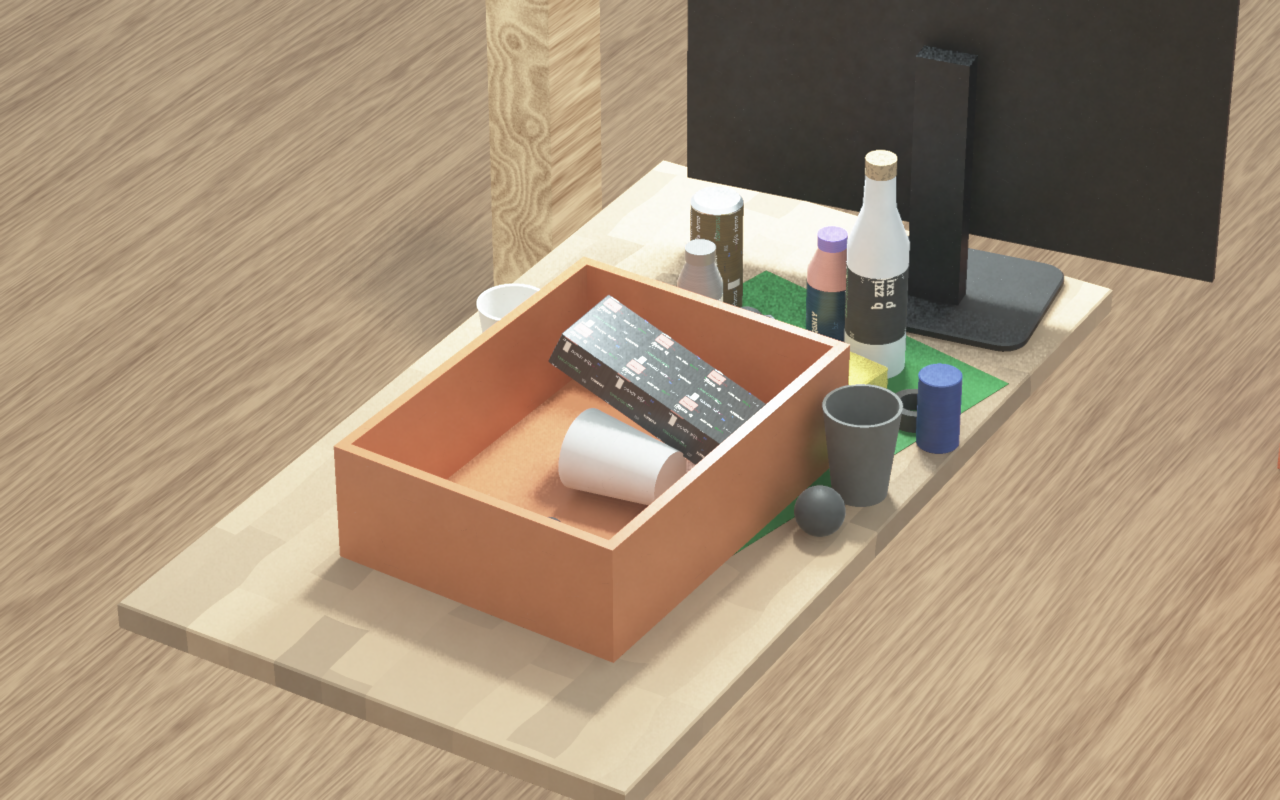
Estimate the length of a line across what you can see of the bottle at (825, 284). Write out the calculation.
Physical size ≈ 11.0 cm
Edge pixels: (824, 335), (828, 226)
Size in pixels = √((828 - 824)² + (335 - 226)²) = 109 px
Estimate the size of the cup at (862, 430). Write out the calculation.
Physical size ≈ 11.4 cm
Edge pixels: (862, 384), (862, 506)
Size in pixels = 506 - 384 = 122 px
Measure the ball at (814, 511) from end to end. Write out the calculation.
Physical size ≈ 4.6 cm
Edge pixels: (794, 511), (845, 511)
Size in pixels = 845 - 794 = 51 px
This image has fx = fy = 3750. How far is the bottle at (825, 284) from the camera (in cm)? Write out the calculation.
Depth = focal length · physical size / size in pixels = 3750 · 11.0 / 109 = 378.4 cm
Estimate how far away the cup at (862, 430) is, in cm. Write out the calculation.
Depth = focal length · physical size / size in pixels = 3750 · 11.4 / 122 = 350.4 cm
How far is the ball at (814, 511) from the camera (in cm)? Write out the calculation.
Depth = focal length · physical size / size in pixels = 3750 · 4.6 / 51 = 338.2 cm
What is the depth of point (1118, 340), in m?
5.455
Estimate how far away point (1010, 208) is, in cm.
371.9
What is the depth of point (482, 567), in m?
3.320
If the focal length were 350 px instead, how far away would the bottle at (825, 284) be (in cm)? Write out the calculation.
Depth = focal length · physical size / size in pixels = 350 · 11.0 / 109 = 35.3 cm
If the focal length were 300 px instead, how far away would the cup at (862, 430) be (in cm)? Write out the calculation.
Depth = focal length · physical size / size in pixels = 300 · 11.4 / 122 = 28.0 cm
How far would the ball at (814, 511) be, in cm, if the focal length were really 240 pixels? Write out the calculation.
Depth = focal length · physical size / size in pixels = 240 · 4.6 / 51 = 21.6 cm
